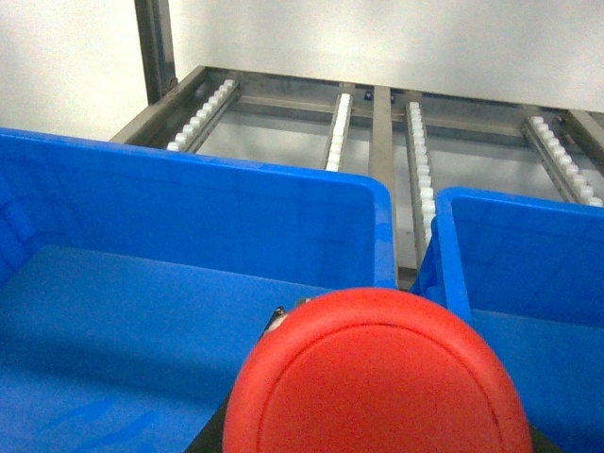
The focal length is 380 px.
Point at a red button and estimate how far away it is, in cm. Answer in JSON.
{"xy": [377, 377], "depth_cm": 6.9}
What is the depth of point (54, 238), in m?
0.47
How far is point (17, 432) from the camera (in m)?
0.33
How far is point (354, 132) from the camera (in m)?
0.96
